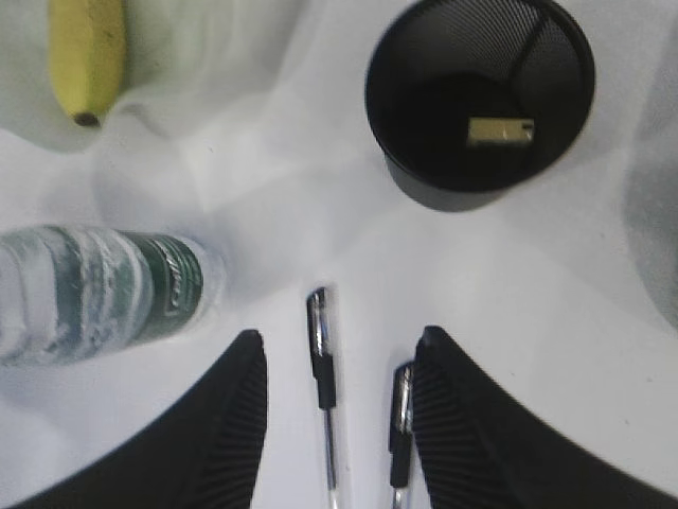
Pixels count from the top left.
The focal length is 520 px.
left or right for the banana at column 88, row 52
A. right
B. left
B. left

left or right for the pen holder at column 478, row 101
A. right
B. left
A. right

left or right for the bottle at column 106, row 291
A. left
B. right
A. left

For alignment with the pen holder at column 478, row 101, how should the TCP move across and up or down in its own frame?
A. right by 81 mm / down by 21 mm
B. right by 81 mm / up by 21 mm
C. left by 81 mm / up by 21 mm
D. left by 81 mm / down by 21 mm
B. right by 81 mm / up by 21 mm

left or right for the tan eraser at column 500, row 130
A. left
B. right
B. right

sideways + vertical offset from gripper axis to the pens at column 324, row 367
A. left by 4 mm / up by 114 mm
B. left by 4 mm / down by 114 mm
B. left by 4 mm / down by 114 mm

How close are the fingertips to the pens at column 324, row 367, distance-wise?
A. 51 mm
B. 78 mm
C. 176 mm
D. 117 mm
C. 176 mm

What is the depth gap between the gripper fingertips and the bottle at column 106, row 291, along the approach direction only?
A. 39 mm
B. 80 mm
B. 80 mm

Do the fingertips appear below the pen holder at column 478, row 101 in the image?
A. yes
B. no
A. yes

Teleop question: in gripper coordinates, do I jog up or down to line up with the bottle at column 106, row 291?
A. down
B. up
A. down

